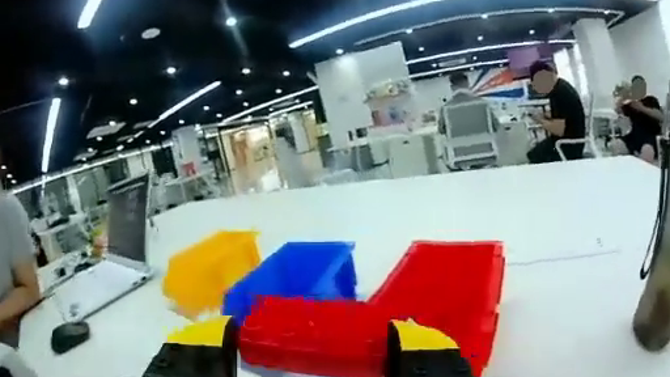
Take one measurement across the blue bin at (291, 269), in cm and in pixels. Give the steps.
Actual size ≈ 15.7 cm
Opposite edges: (228, 290), (354, 263)
Apparent size = √((354 − 228)² + (290 − 263)²) = 129 px
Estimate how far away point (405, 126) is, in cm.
366.3
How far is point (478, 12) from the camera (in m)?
3.333
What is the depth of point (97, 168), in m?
4.322
